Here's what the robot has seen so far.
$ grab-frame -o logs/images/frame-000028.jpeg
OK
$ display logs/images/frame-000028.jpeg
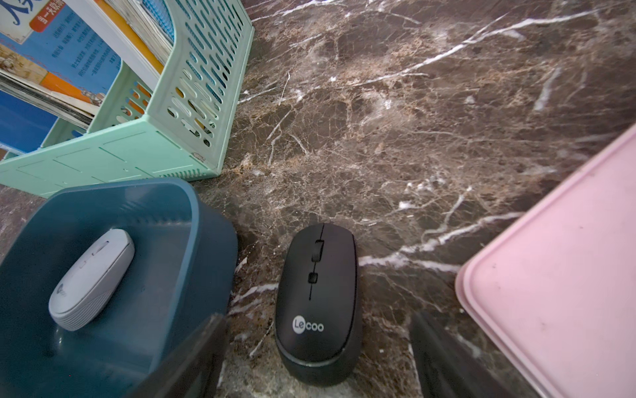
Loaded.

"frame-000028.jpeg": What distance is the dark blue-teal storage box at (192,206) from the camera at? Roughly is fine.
~6 inches
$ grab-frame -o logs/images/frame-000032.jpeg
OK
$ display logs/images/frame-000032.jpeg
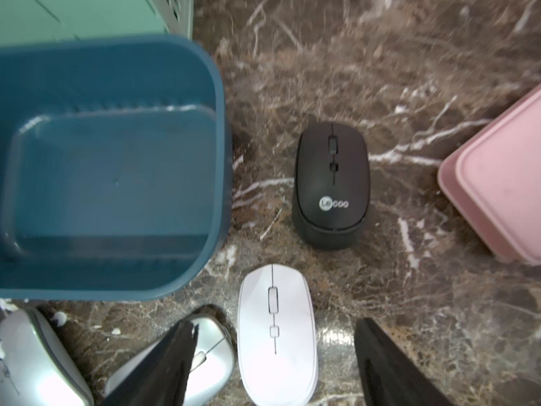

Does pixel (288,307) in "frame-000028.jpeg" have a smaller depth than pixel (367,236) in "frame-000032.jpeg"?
yep
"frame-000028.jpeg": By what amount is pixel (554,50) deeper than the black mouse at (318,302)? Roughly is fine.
~2 inches
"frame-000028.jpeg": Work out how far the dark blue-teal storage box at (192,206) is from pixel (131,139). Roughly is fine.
~4 inches
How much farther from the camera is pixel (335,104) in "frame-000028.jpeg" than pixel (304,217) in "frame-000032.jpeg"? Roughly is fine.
3 inches
